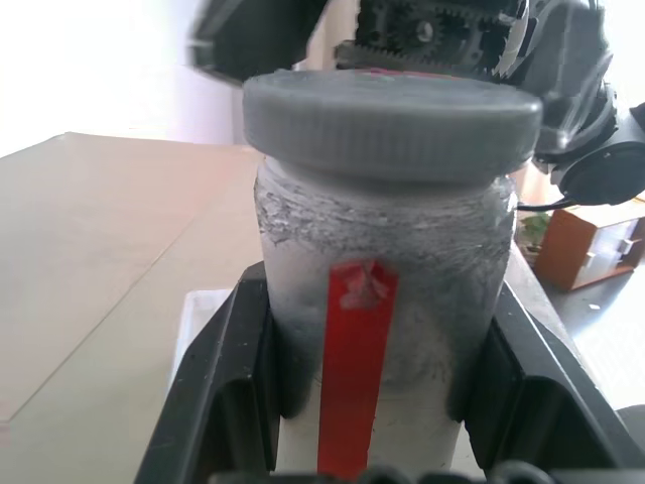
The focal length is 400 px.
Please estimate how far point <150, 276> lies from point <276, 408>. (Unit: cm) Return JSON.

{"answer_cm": 35.2}

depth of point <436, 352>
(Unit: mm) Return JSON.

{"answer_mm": 63}

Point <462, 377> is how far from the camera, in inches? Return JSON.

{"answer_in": 2.7}

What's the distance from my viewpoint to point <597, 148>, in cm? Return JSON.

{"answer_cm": 26.9}

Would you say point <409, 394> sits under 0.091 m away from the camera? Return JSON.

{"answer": true}

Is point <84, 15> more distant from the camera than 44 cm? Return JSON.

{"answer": true}

